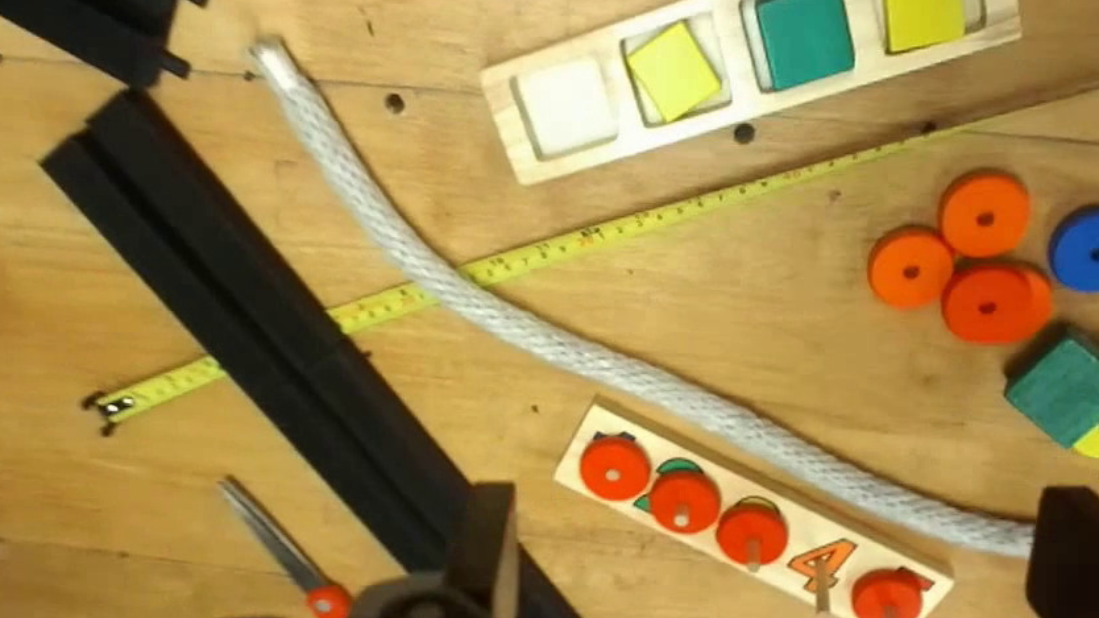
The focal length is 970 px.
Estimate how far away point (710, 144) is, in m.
0.43
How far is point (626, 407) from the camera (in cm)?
50.0
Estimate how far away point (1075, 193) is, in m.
0.41
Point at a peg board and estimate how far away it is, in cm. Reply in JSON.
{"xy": [818, 531], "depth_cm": 50.9}
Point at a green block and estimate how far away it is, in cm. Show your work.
Pixel: (800, 13)
Opposite edges: (763, 41), (846, 22)
Span in the image = √((846 − 763)² + (41 − 22)²) = 85 px
Real span ≈ 3.3 cm
Distance from the camera = focal length × real span ÷ span in the image = 970 × 3.3 ÷ 85 = 37.7 cm
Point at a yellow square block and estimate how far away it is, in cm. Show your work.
Pixel: (672, 70)
Opposite edges: (652, 39), (696, 105)
Span in the image = √((696 − 652)² + (105 − 39)²) = 79 px
Real span ≈ 3.2 cm
Distance from the camera = focal length × real span ÷ span in the image = 970 × 3.2 ÷ 79 = 39.3 cm
